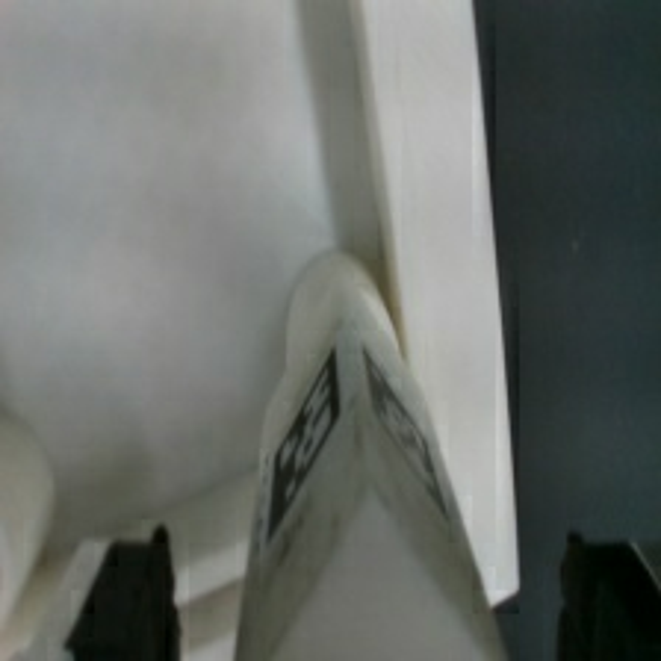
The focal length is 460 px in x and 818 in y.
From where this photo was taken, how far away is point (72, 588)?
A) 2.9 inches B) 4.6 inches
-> A) 2.9 inches
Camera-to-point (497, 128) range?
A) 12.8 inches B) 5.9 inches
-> B) 5.9 inches
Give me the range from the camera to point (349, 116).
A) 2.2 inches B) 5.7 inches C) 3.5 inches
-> B) 5.7 inches
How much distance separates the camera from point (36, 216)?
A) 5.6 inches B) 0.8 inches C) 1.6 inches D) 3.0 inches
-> A) 5.6 inches
